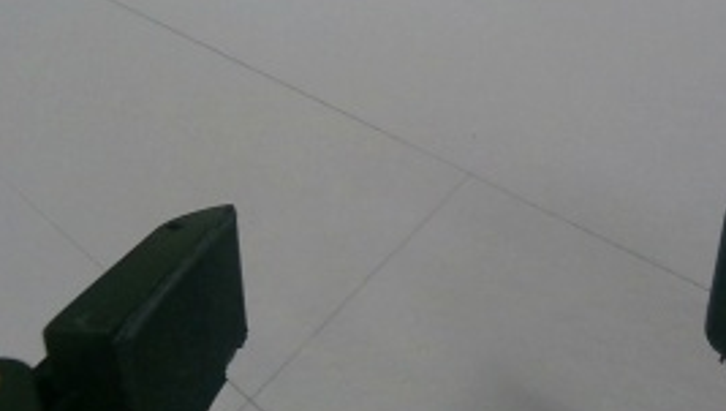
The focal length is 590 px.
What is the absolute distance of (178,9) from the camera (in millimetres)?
278

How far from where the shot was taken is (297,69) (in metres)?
0.235

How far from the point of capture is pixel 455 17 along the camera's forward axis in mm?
245

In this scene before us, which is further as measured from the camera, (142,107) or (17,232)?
(142,107)

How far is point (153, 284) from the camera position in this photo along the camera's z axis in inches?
2.93

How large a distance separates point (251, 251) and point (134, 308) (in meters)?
0.109

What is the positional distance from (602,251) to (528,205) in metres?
0.026

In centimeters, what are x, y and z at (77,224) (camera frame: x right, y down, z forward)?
(-9.0, 0.6, 19.6)

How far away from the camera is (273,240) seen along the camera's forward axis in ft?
0.588

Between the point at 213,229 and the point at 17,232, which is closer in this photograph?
the point at 213,229

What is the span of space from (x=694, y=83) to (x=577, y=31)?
0.164 feet

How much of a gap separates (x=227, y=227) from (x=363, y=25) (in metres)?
0.176

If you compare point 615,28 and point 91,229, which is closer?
point 91,229

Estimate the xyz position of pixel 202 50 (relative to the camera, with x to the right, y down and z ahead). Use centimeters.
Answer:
(-6.6, -6.4, 25.3)

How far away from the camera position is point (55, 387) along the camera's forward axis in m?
0.067

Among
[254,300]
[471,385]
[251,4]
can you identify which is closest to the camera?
[471,385]

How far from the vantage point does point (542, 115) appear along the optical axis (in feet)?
0.653

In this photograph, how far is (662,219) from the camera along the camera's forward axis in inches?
6.43

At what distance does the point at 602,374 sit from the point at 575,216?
49 millimetres

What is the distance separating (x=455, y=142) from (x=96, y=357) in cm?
14.8

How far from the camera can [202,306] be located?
8.4 centimetres

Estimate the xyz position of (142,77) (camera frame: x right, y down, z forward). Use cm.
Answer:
(-8.7, -5.1, 24.5)

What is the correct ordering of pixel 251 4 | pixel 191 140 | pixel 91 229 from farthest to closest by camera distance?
pixel 251 4
pixel 191 140
pixel 91 229
